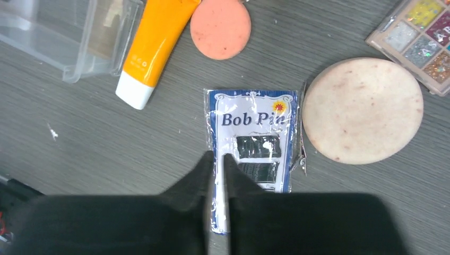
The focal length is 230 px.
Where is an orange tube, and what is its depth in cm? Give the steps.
Position in the image: (167, 13)
Edges: (135, 37), (169, 55)
Span in the image = sqrt((169 - 135)^2 + (55 - 37)^2) = 38 px
Physical span: about 3.4 cm
Depth = focal length * physical span / span in the image = 230 * 3.4 / 38 = 20.6 cm
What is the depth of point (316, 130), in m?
0.197
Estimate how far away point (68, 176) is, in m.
0.295
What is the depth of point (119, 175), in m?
0.276
